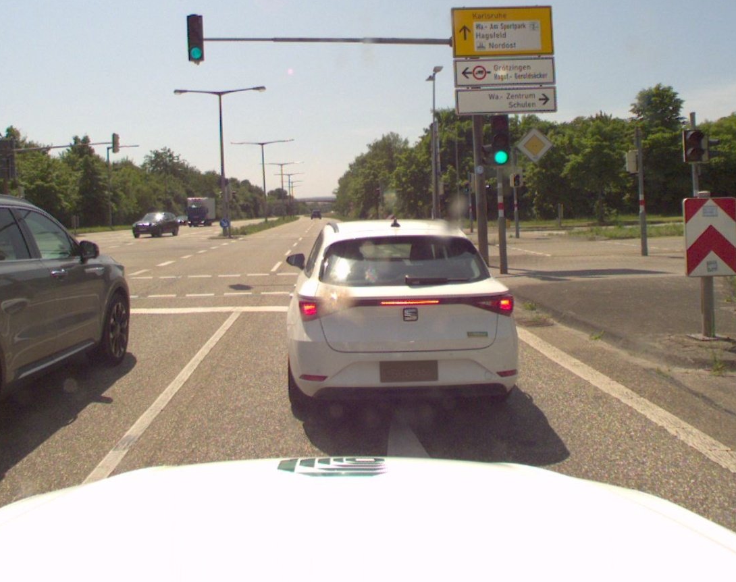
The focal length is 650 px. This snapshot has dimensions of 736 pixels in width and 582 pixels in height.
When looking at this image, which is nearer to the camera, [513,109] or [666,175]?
[513,109]

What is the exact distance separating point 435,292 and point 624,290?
714 centimetres

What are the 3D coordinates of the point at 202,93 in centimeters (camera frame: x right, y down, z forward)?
(-1031, -1194, 3837)

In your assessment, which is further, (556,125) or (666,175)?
(556,125)

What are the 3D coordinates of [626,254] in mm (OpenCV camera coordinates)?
(7262, -1089, 19253)

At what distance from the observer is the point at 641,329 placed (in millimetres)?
7485

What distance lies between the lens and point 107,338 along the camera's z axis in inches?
249

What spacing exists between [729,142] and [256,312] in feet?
188

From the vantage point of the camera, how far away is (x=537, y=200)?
5793 cm

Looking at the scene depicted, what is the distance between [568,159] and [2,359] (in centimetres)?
5521

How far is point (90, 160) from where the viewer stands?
234 ft

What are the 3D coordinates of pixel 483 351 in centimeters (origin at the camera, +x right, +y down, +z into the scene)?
(74, 38, 448)

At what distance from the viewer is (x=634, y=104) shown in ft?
185

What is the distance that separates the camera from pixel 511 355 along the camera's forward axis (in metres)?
4.59

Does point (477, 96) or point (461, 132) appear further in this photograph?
point (461, 132)

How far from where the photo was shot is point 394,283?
4502 mm

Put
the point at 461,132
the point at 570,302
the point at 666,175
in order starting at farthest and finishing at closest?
the point at 461,132
the point at 666,175
the point at 570,302

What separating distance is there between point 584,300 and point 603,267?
6342 mm

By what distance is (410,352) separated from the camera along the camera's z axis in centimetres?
439

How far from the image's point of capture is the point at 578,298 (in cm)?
997

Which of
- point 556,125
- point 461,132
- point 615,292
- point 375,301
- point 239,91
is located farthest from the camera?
point 556,125

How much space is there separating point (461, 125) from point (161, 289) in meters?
50.8

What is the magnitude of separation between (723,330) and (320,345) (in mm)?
4614
